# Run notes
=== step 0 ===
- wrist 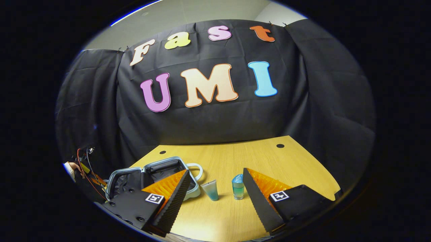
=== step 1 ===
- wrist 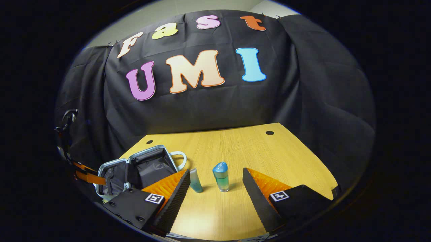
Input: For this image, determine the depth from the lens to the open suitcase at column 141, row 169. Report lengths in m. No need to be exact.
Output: Approx. 0.39m.
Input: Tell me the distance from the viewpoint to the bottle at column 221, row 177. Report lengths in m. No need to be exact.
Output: Approx. 0.27m.
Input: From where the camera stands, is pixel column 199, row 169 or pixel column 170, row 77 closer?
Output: Pixel column 199, row 169.
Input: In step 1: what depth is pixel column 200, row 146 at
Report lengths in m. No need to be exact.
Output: Approx. 0.60m.
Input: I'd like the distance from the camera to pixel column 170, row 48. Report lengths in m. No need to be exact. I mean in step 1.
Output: Approx. 0.53m.
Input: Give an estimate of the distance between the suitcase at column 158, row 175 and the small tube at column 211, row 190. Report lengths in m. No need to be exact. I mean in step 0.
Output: Approx. 0.34m.
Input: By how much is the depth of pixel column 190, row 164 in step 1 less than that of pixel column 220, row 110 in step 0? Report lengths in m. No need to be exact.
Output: 0.25m.
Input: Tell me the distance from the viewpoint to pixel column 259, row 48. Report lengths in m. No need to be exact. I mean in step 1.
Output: Approx. 0.55m.
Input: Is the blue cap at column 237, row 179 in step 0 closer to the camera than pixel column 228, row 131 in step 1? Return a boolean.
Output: True
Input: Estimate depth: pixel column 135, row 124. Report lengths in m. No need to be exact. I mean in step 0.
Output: Approx. 0.81m.
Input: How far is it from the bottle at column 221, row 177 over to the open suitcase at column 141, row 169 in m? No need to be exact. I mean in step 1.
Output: Approx. 0.41m.
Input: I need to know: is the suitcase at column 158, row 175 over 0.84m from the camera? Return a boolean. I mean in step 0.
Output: False
